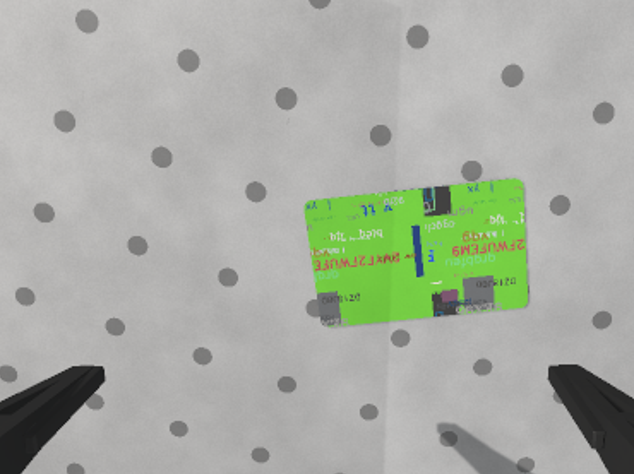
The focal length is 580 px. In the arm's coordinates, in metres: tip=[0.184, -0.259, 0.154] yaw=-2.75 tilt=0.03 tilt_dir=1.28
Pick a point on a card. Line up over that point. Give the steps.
Card: at (418, 252)
Spot straight below the gripper: (350, 258)
Offset right in the picture ≈ 0.027 m
Offset up in the picture ≈ 0.003 m
Picture right, in the arm's axes = (cos(yaw), sin(yaw)) = (cos(-2.75), sin(-2.75)) = (-0.924, -0.382)
Picture up, in the arm's axes = (-sin(yaw), cos(yaw)) = (0.382, -0.924)
Move = offset right × picture right + offset up × picture up = 0.027 × (-0.924, -0.382) + 0.003 × (0.382, -0.924) = (-0.024, -0.013) m
Goal = tip + move = (0.184, -0.259) + (-0.024, -0.013) = (0.160, -0.272) m
Length of the move = √((-0.024)² + (-0.013)²) = 0.027 m
Lined up already (within 0.02 m)? 0.027 ≥ 0.02, so no
